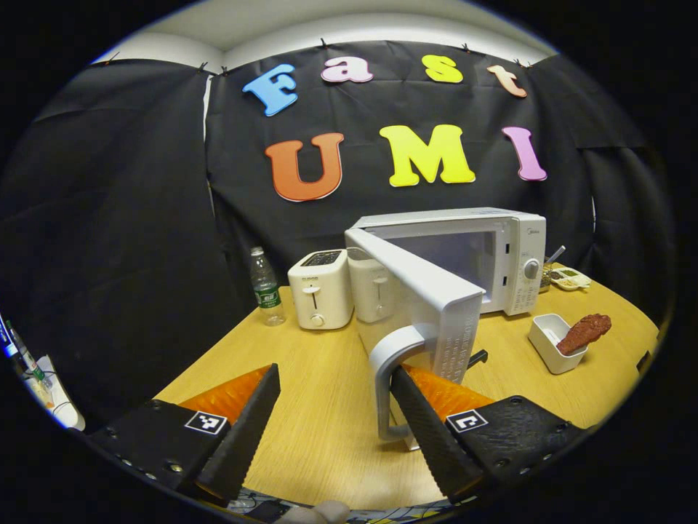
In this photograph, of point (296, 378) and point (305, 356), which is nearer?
point (296, 378)

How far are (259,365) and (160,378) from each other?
1.906 feet

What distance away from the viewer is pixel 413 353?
129 millimetres

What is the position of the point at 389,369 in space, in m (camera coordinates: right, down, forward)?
(0.026, 0.075, 0.129)

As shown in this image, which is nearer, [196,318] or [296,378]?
[296,378]

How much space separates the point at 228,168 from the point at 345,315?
771 mm

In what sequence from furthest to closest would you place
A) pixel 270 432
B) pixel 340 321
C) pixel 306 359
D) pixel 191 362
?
pixel 191 362 → pixel 340 321 → pixel 306 359 → pixel 270 432

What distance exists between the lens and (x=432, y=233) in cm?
39.8

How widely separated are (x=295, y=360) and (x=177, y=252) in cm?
60.7

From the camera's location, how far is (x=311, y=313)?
0.48 m

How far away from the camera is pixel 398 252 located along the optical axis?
0.682 ft

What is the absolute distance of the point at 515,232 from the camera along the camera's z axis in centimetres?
35.7

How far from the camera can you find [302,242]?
0.84 m

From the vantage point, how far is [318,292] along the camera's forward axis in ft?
1.53

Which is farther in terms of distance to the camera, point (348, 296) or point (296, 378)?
point (348, 296)

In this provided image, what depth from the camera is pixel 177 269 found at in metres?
0.65

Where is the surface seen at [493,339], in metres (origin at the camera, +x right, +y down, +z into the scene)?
(0.280, 0.167, 0.363)

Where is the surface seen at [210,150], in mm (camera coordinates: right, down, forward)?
(-559, -524, 722)

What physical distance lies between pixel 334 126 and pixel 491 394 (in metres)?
0.98

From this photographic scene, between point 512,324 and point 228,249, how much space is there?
0.96 m

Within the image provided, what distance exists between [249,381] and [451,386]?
0.11m

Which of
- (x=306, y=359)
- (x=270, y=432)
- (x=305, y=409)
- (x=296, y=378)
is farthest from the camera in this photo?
(x=306, y=359)

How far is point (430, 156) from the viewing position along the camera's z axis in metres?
0.75
